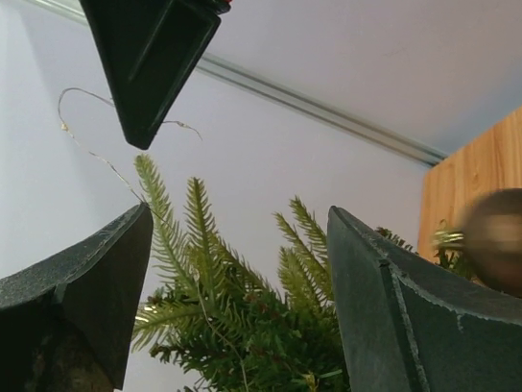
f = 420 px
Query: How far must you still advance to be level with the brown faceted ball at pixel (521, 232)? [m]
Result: 0.006 m
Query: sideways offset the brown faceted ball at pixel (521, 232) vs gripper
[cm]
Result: right: 11.8 cm
